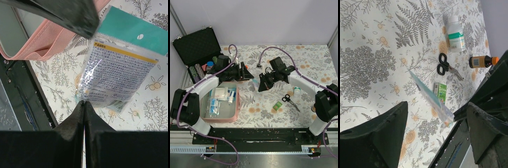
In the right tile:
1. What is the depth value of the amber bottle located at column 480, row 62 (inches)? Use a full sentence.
Relative to the camera, the amber bottle located at column 480, row 62 sits at a depth of 21 in.
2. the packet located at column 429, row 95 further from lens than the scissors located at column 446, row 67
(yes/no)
No
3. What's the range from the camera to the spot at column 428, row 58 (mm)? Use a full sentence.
The spot at column 428, row 58 appears at a camera distance of 385 mm.
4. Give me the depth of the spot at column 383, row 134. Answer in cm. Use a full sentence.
The spot at column 383, row 134 lies at roughly 9 cm from the camera.
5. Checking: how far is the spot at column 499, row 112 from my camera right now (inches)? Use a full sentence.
The range from the camera to the spot at column 499, row 112 is 8 in.
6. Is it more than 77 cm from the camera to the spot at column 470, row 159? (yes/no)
No
